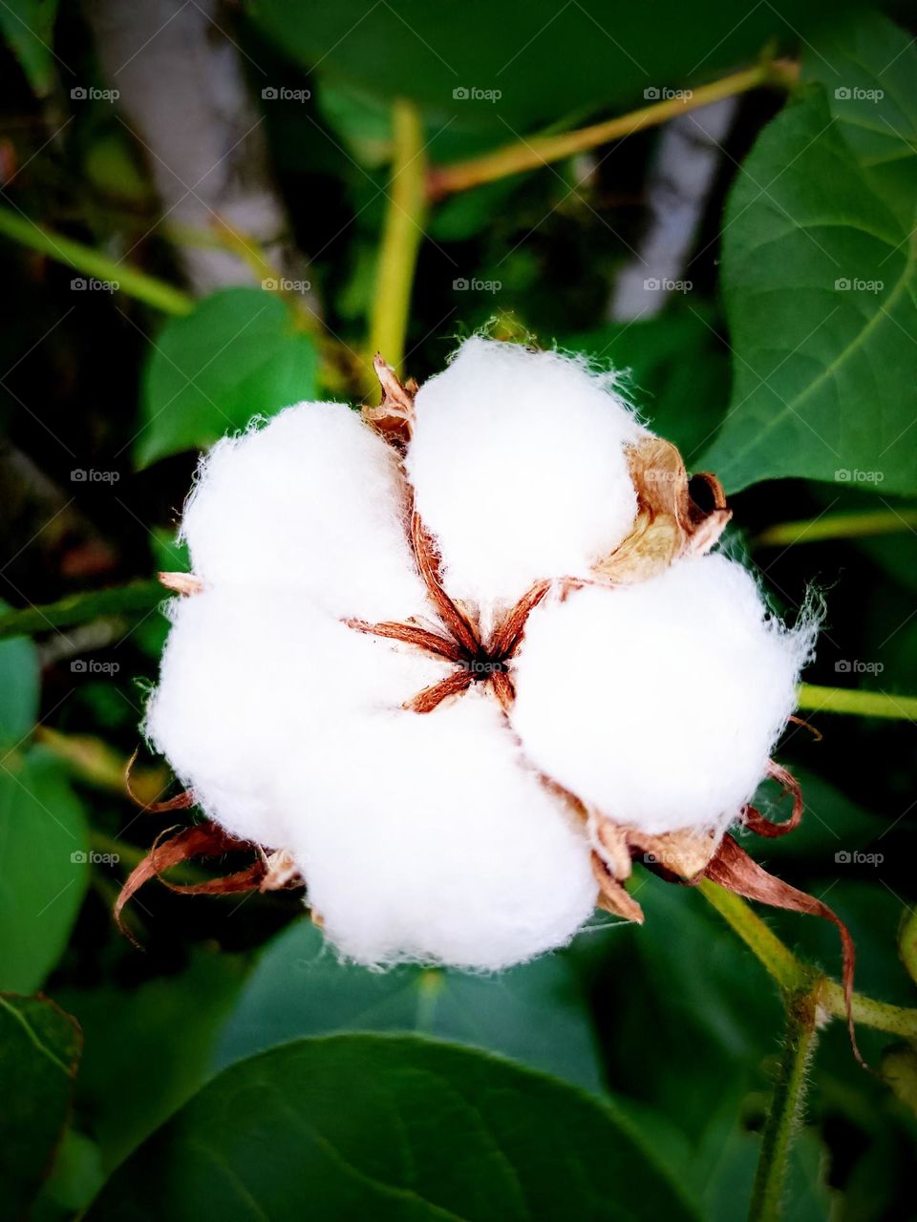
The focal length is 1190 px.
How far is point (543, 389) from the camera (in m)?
0.117
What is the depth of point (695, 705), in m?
0.107
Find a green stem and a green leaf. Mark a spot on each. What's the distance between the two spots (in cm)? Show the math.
Green stem: at (599, 131), depth ≈ 17.3 cm
Green leaf: at (415, 1006), depth ≈ 15.4 cm
Gap in the image plane ≈ 12.4 cm
Depth gap = 17.3 − 15.4 = 1.9 cm
Straight-line distance = √(gap in the image plane² + depth gap²) = √(12.4² + 1.9²) = 12.5 cm
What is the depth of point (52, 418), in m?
0.201
